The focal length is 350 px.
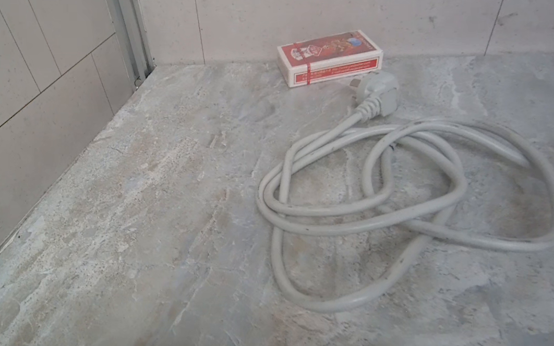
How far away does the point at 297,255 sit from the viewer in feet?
0.75

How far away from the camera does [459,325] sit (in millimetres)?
202

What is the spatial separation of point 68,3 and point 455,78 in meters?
0.40

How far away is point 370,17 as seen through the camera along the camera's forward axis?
0.43 m

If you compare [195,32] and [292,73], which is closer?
[292,73]

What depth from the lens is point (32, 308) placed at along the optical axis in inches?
7.74

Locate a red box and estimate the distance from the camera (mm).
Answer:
[330,63], 379 mm

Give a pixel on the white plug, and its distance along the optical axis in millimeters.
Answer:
(381, 87), 320 millimeters

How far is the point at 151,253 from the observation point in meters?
0.23

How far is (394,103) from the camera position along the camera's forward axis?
1.037 feet

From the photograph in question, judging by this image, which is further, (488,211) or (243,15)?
(243,15)

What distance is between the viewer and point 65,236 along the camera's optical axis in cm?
24.2

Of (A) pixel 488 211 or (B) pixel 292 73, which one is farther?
(B) pixel 292 73

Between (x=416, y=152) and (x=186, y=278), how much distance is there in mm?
190

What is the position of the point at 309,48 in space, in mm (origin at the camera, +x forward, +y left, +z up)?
(401, -28, 122)

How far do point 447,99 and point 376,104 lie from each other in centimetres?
7.6

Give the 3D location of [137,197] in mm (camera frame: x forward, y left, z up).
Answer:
(272, 115, -19)

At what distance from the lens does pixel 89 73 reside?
1.336ft

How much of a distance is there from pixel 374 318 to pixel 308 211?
63mm
